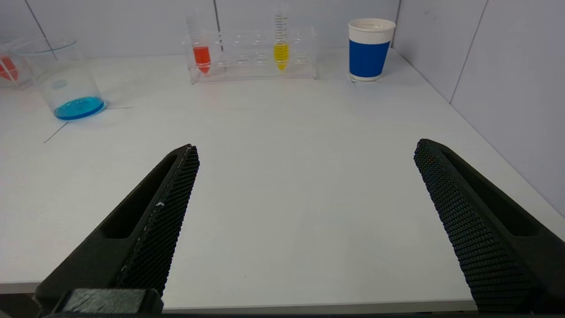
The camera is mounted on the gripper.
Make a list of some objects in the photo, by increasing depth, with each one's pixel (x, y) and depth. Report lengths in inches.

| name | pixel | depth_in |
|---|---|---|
| clear plastic cup | [61, 73] | 15.9 |
| blue paper cup | [370, 39] | 18.2 |
| yellow liquid test tube | [280, 47] | 20.2 |
| red liquid test tube | [202, 56] | 20.5 |
| clear test tube rack | [236, 55] | 22.9 |

